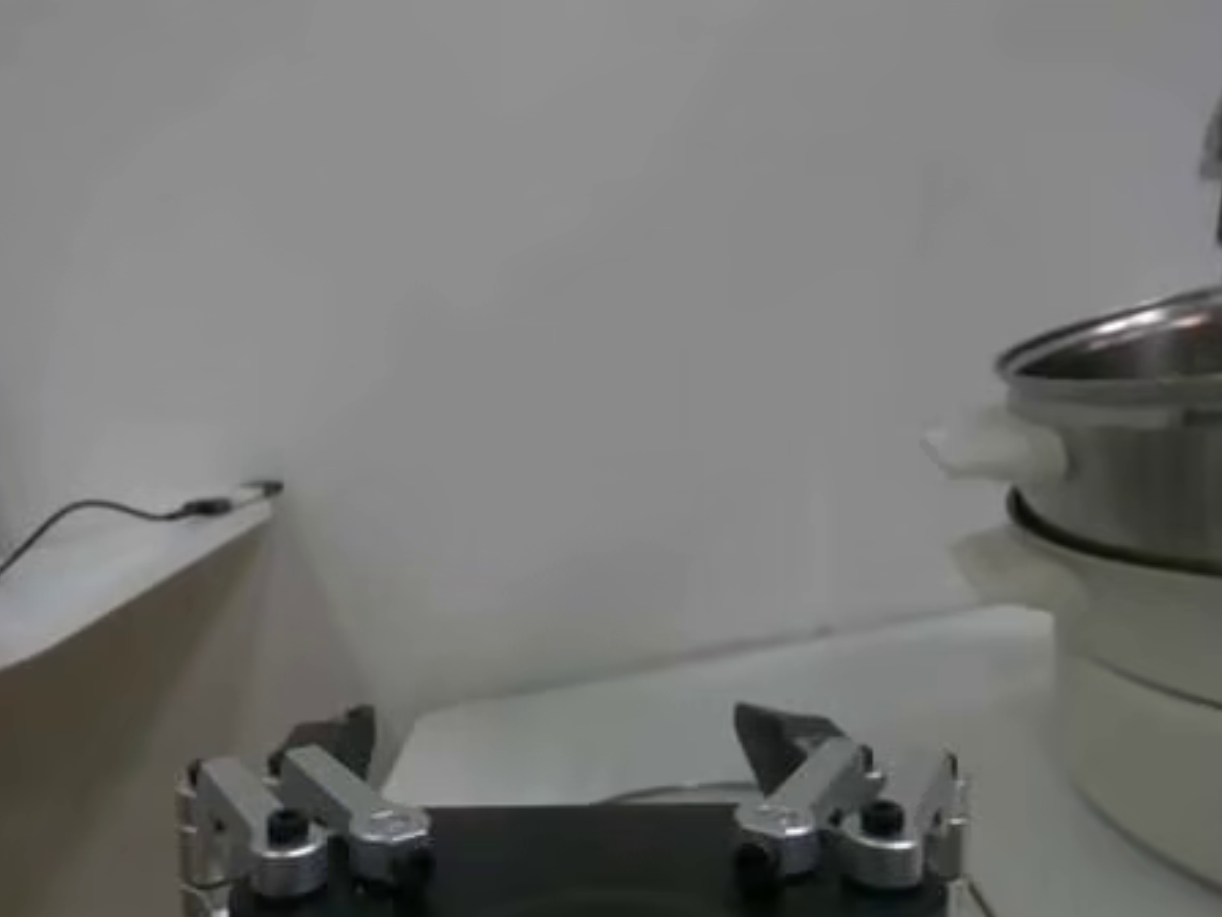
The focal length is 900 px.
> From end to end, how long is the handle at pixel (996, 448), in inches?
2.5
